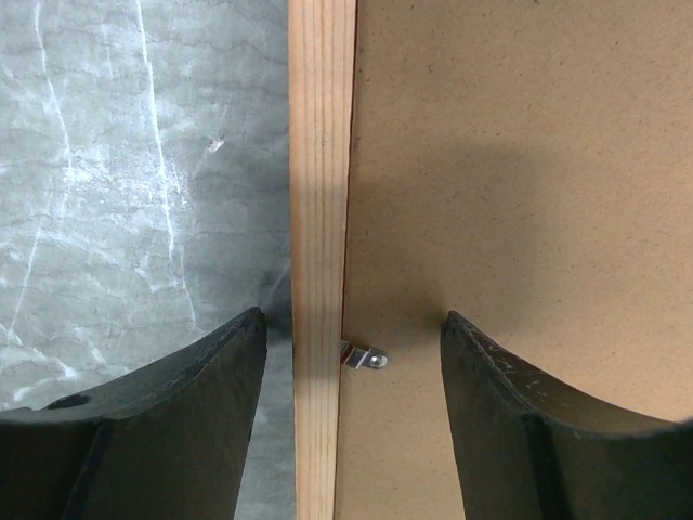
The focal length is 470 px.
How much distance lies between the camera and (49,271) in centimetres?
14.0

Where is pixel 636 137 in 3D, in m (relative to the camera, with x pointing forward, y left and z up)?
(0.128, -0.083, 0.035)

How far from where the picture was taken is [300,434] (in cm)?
15.8

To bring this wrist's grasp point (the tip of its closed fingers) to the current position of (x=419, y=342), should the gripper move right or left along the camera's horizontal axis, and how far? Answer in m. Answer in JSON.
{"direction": "right", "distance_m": 0.023}

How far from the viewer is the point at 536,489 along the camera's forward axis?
61mm

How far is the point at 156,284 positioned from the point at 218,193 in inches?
1.41

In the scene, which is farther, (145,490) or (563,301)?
(563,301)

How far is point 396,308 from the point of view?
0.151 metres

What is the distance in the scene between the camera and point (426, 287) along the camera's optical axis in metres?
0.149

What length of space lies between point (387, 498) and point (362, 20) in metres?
0.180

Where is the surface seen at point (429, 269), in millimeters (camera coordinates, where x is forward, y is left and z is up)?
(145, -26, -3)

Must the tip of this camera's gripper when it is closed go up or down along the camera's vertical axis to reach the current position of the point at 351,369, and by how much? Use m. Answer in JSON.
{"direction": "down", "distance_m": 0.020}

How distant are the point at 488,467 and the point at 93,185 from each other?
120 mm

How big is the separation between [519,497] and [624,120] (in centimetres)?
10.8

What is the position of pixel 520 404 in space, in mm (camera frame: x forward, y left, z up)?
(75, -28, -24)

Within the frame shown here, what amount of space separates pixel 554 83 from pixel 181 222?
4.31 inches

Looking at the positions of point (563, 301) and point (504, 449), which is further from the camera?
point (563, 301)

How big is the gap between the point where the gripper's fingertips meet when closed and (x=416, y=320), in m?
0.022

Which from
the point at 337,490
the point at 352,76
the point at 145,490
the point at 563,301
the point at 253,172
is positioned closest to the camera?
the point at 145,490

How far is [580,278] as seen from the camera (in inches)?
5.93

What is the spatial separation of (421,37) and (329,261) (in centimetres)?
6.2

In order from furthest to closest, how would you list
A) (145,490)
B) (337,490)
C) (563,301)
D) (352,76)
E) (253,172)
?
1. (337,490)
2. (563,301)
3. (253,172)
4. (352,76)
5. (145,490)

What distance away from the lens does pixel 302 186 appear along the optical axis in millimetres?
120

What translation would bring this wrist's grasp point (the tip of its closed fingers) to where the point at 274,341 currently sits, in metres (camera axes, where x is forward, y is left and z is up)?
(0.010, 0.026, -0.009)

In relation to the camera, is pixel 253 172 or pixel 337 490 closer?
pixel 253 172

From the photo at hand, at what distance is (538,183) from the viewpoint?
0.135m

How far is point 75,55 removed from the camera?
11.4cm
